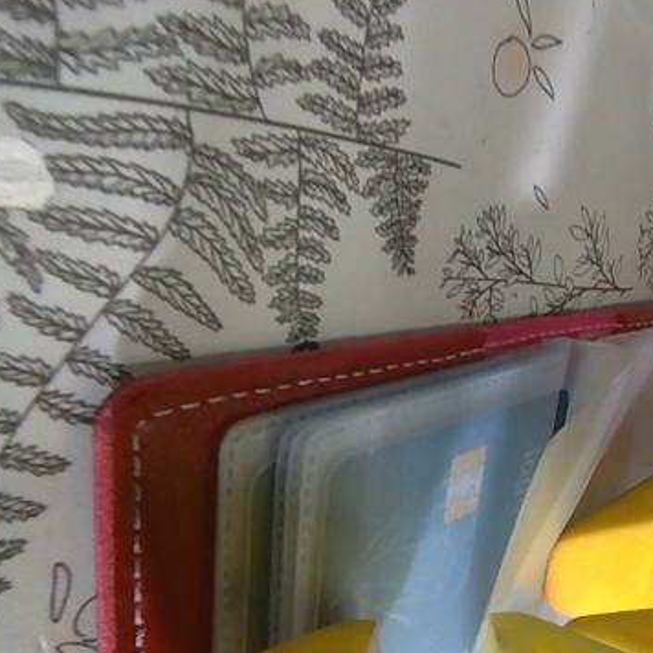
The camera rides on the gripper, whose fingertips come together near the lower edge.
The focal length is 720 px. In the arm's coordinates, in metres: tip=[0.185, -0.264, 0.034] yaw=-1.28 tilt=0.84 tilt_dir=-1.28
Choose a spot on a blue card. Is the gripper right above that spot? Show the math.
Blue card: at (415, 518)
Spot straight below the gripper: (385, 619)
Offset right in the picture ≈ 0.007 m
Offset up in the picture ≈ 0.014 m
Picture right, in the arm's axes = (cos(yaw), sin(yaw)) = (cos(-1.28), sin(-1.28)) = (0.287, -0.958)
Picture up, in the arm's axes = (-sin(yaw), cos(yaw)) = (0.958, 0.287)
Move = offset right × picture right + offset up × picture up = 0.007 × (0.287, -0.958) + 0.014 × (0.958, 0.287) = (0.015, -0.003) m
Goal = tip + move = (0.185, -0.264) + (0.015, -0.003) = (0.200, -0.267) m
Distance to move = √(0.015² + (-0.003)²) = 0.015 m
Lined up (within 0.02 m)? 0.015 < 0.02, so yes
